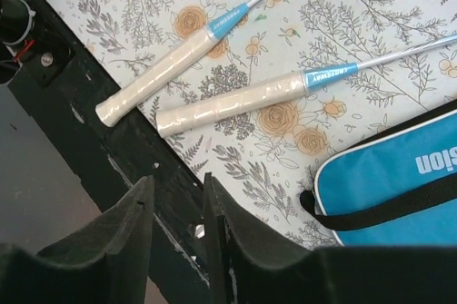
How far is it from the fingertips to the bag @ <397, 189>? approximately 24.7 centimeters
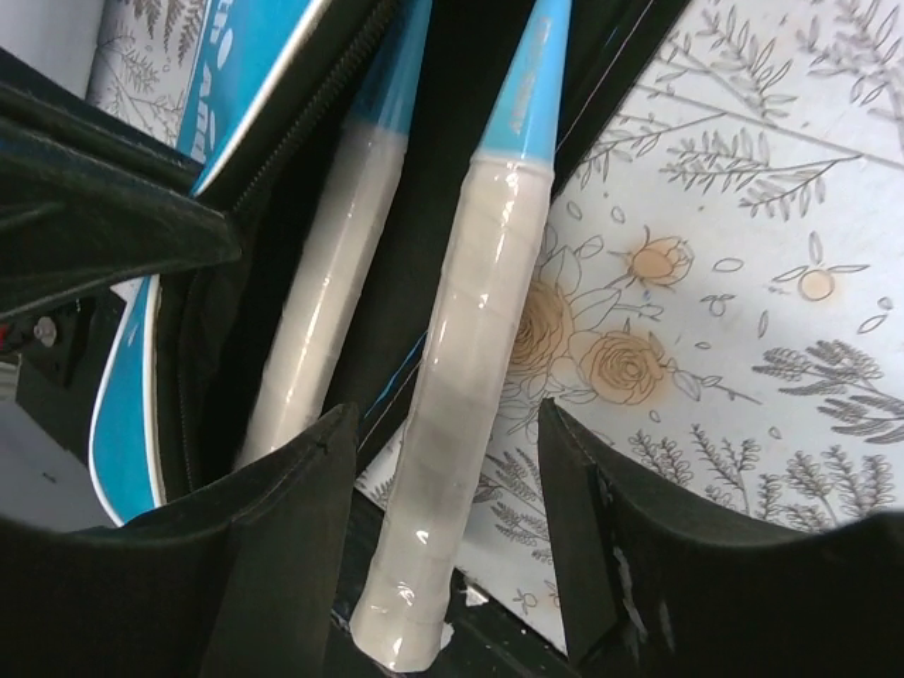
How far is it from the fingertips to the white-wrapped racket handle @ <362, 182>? approximately 9.3 centimeters
